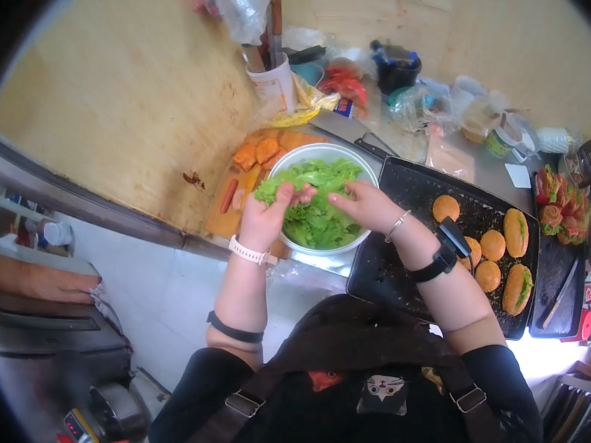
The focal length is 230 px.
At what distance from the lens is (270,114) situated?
0.632 meters

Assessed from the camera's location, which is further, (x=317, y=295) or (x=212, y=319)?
(x=317, y=295)

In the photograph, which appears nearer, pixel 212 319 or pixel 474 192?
pixel 212 319

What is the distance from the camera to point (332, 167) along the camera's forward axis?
0.517 m

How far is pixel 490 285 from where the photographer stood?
16.20 inches

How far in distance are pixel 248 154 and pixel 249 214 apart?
424mm

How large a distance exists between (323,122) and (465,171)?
22.99 inches

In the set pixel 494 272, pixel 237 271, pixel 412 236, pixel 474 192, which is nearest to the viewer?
pixel 412 236

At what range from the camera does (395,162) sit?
0.590 meters

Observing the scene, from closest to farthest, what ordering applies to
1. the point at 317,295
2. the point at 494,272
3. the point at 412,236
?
1. the point at 412,236
2. the point at 494,272
3. the point at 317,295

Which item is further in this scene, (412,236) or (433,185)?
(433,185)

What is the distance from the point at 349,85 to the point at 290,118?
21.9 cm

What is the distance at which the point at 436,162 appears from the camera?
1.810ft

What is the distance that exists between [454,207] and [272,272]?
1056mm

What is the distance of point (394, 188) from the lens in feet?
1.893

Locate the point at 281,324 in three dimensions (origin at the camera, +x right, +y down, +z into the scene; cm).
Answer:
(-9.4, 61.6, 127.2)

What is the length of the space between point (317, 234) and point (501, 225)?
22.32 inches

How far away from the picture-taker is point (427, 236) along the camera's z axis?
278 mm

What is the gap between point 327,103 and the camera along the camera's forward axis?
0.672 meters

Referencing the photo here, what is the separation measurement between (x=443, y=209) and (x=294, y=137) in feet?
1.585

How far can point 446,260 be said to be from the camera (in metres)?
0.260

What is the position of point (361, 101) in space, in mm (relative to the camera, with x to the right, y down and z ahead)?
(199, -382, 624)

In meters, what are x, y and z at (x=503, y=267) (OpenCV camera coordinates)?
(0.604, 0.129, 0.446)
